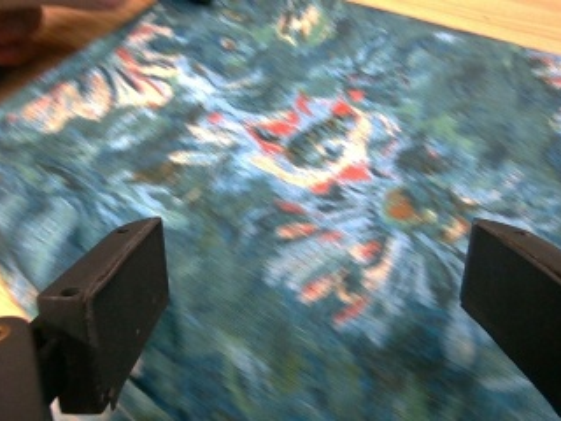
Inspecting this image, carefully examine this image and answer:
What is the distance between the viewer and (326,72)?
0.189 meters

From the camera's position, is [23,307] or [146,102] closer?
[23,307]

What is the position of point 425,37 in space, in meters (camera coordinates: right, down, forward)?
(0.073, -0.088, 0.192)

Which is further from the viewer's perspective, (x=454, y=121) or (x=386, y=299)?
(x=454, y=121)

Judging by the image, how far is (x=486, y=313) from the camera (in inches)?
3.38

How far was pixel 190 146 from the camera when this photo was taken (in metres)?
0.162

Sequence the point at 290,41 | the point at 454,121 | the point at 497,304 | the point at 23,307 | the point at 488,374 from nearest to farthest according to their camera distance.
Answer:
the point at 497,304
the point at 488,374
the point at 23,307
the point at 454,121
the point at 290,41

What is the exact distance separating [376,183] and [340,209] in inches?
0.74

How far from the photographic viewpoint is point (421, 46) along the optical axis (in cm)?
19.0

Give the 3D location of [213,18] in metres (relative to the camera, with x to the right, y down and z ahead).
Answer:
(-0.039, -0.110, 0.216)

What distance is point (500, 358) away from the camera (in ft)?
0.351

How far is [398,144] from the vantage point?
15.9 cm

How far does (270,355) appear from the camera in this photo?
0.113 m

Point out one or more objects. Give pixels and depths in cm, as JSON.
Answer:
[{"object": "cloth", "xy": [330, 176], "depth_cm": 15.2}]

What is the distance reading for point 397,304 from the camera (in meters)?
0.118

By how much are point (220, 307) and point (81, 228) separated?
0.063 metres

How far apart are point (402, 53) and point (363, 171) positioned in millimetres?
78

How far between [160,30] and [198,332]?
16.9 cm
